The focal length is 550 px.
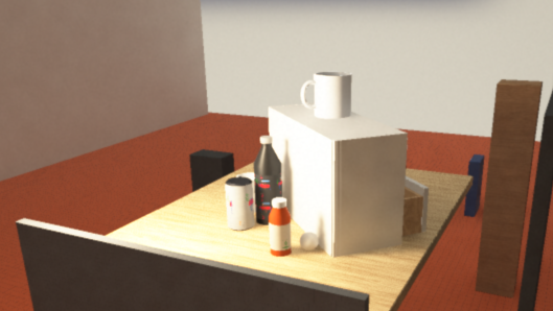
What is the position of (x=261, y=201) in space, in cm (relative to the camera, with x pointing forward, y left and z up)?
(135.2, 3.6, -11.6)

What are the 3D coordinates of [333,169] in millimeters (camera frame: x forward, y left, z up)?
(1125, -119, -29)

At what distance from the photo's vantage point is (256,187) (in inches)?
53.28

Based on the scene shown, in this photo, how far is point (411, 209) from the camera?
123.7cm

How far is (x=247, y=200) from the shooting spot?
131.8cm

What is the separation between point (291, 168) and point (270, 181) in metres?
0.070

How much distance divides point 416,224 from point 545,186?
552mm

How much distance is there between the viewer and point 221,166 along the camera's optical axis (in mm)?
2741

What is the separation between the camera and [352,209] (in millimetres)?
1162

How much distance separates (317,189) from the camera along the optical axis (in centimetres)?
121.6

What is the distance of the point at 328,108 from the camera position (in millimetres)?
1320

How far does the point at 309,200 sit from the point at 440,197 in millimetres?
463

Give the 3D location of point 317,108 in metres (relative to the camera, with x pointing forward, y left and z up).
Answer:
(1.343, -0.100, 0.115)

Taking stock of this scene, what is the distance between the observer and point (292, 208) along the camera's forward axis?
1397mm

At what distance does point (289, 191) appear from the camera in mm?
1406
